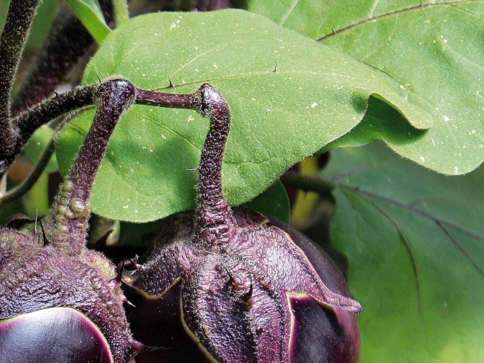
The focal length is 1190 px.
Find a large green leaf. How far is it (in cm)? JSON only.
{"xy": [257, 97], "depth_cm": 51.0}
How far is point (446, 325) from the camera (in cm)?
62.8
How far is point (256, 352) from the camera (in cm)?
49.4
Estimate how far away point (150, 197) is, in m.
0.52
